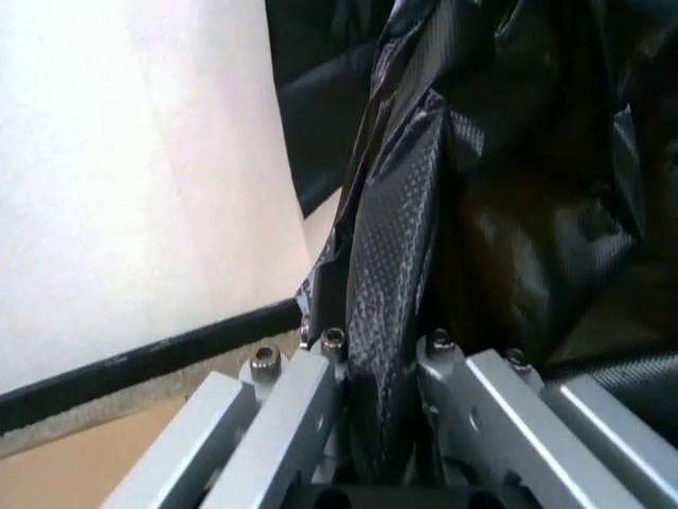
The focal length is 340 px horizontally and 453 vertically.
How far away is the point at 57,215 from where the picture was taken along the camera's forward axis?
0.38 m

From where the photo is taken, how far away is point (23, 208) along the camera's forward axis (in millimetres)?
370

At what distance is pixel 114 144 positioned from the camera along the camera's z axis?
0.36 m

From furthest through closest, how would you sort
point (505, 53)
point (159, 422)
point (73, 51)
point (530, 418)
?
point (159, 422)
point (73, 51)
point (505, 53)
point (530, 418)

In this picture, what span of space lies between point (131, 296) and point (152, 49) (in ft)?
0.82

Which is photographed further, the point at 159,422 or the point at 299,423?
the point at 159,422

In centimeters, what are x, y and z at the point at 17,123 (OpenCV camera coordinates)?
(-31.4, -9.8, 33.3)

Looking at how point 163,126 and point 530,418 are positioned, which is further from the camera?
point 163,126

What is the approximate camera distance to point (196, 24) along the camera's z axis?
1.094 ft

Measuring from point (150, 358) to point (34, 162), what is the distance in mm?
250

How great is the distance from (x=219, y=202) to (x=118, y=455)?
0.25 metres

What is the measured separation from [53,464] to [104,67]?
1.101ft

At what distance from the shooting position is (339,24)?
33.4 cm

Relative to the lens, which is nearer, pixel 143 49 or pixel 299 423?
pixel 299 423

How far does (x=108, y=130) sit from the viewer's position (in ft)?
1.17

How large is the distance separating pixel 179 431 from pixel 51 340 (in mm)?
531

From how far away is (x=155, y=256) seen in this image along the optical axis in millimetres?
441

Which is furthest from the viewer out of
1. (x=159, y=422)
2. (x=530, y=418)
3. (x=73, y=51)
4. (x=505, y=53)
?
(x=159, y=422)

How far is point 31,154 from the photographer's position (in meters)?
0.35

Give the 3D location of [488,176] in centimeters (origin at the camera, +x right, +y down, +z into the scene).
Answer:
(5.0, -2.0, 11.4)

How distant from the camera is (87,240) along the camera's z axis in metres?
0.41

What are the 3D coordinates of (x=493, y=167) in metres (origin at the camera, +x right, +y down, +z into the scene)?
(0.051, -0.022, 0.113)

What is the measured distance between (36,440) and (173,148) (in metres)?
0.39
